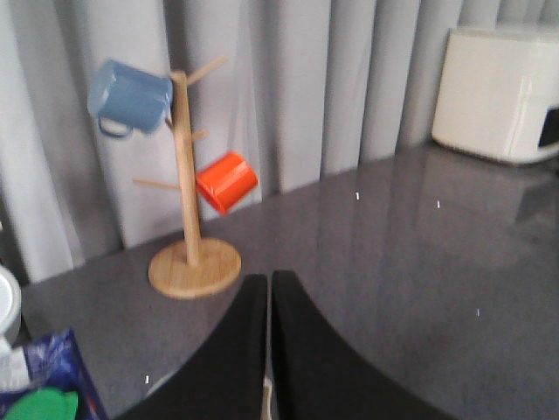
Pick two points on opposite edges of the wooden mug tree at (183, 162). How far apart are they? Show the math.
Real size: about 28.5 cm
Opposite edges: (177, 70), (193, 297)
Size in the image = sqrt((193 - 177)^2 + (297 - 70)^2) = 228 px
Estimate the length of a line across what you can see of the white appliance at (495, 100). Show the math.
Real size: about 25.6 cm
Opposite edges: (495, 30), (495, 159)
Size in the image = 159 - 30 = 129 px
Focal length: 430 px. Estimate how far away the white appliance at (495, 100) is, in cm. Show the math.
Depth = focal length * real size / size in the image = 430 * 25.6 / 129 = 85.3 cm
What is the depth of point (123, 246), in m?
0.683
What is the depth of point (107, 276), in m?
0.607
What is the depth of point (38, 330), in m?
0.521
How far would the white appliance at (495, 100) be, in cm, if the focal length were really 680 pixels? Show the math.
Depth = focal length * real size / size in the image = 680 * 25.6 / 129 = 134.9 cm
